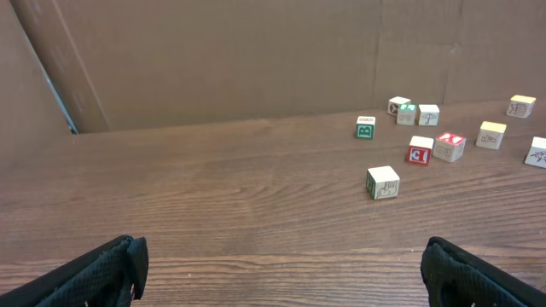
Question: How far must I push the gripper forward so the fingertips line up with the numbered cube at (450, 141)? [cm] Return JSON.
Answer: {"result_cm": 29.4}

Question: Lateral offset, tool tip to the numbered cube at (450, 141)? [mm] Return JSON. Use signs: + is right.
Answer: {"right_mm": 253}

